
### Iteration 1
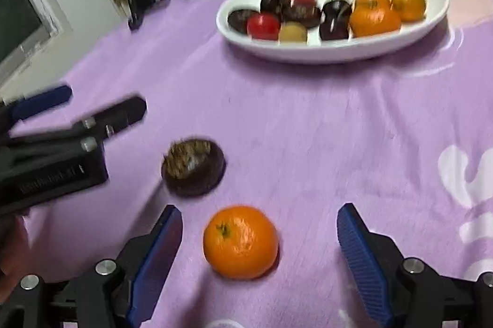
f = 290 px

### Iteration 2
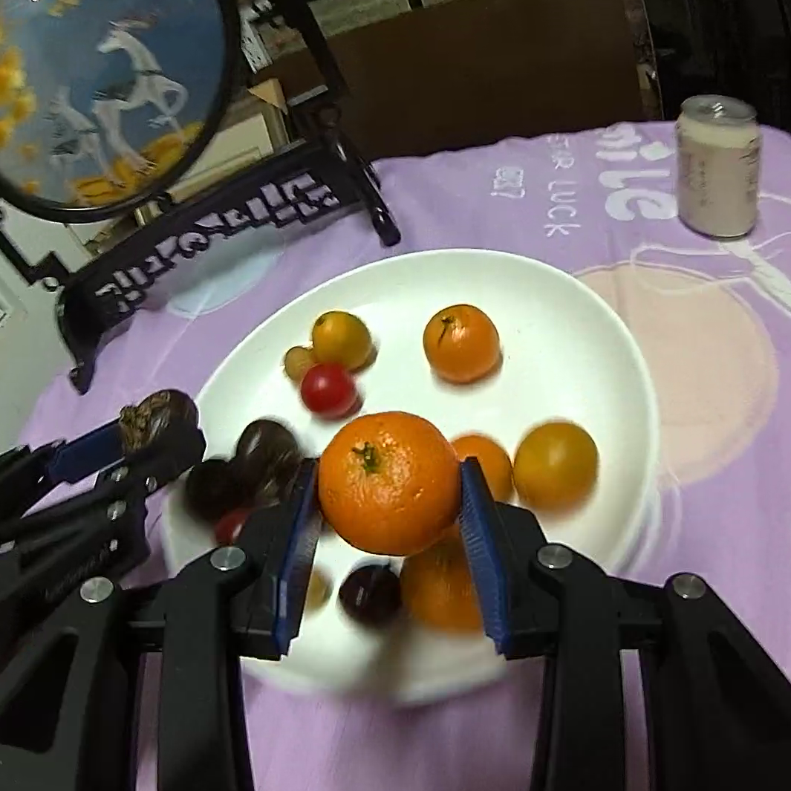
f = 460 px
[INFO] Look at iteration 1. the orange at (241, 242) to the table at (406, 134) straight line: 121 millimeters.
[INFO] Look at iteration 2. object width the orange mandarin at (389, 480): 35 millimeters.
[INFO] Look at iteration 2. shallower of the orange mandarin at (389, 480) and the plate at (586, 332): The orange mandarin.
